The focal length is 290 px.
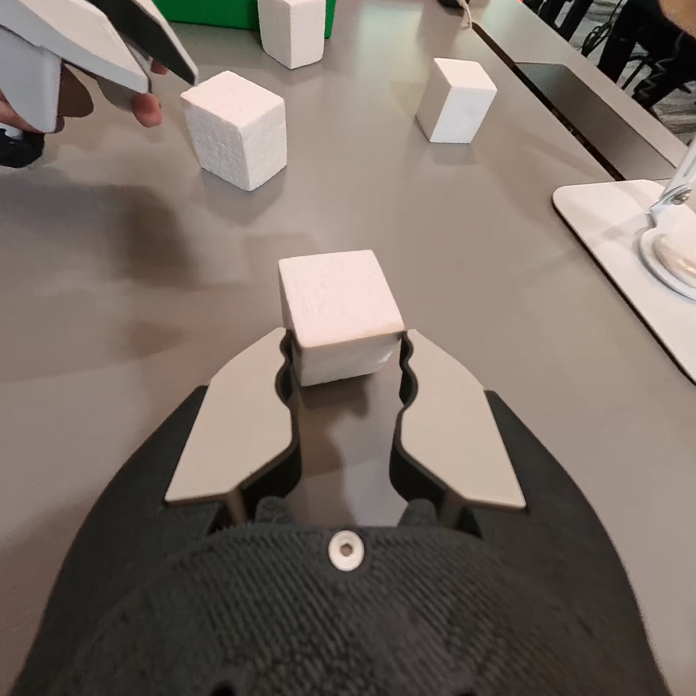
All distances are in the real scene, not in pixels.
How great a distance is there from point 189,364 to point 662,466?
295mm

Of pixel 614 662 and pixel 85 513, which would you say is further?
pixel 85 513

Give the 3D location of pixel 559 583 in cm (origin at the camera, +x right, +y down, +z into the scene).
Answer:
(3.7, 4.1, 5.0)

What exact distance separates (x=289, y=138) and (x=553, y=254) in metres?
0.258

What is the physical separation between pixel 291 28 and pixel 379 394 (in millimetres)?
367

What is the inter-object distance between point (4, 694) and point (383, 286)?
0.212 metres

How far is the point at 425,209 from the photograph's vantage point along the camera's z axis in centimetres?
25.5

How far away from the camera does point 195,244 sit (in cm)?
20.3

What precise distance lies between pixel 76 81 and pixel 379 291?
0.213 metres

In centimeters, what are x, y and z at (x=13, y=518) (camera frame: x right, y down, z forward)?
(-14.5, 7.4, 12.7)

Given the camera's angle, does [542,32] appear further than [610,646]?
Yes

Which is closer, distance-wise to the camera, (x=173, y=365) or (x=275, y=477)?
(x=275, y=477)

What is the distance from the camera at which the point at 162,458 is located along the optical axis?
70 millimetres

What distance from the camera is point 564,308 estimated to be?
23.1cm

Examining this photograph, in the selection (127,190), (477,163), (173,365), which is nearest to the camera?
(173,365)

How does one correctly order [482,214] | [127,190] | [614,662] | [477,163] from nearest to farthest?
[614,662], [127,190], [482,214], [477,163]

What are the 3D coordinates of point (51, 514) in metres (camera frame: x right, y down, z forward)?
(-0.131, 0.073, 0.129)

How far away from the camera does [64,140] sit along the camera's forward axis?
22.5 cm

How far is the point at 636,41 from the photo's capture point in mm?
1283

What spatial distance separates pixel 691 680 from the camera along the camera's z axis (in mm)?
138

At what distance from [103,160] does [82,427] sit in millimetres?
205

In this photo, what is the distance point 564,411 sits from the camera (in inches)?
7.49

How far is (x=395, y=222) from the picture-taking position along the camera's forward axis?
0.796 feet
